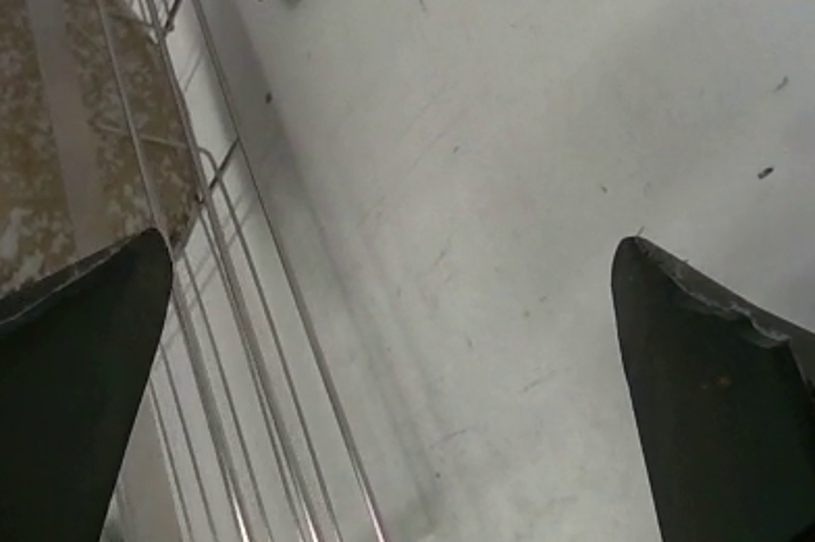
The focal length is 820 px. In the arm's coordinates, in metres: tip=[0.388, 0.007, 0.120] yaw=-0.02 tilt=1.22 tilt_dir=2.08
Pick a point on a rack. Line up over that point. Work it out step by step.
Rack: at (227, 393)
Where the gripper would land: (719, 246)
Error right in the picture ≈ -0.298 m
Error up in the picture ≈ -0.091 m
Picture right, in the arm's axes = (cos(yaw), sin(yaw)) = (cos(-0.02), sin(-0.02)) = (1.000, -0.020)
Picture up, in the arm's axes = (-sin(yaw), cos(yaw)) = (0.020, 1.000)
Move = error right × picture right + error up × picture up = -0.298 × (1.000, -0.020) + (-0.091) × (0.020, 1.000) = (-0.300, -0.085) m
New position = tip + move = (0.388, 0.007) + (-0.300, -0.085) = (0.088, -0.078) m
Length of the move = √((-0.300)² + (-0.085)²) = 0.312 m
Lined up before moving (within 0.02 m)? 0.312 ≥ 0.02, so no
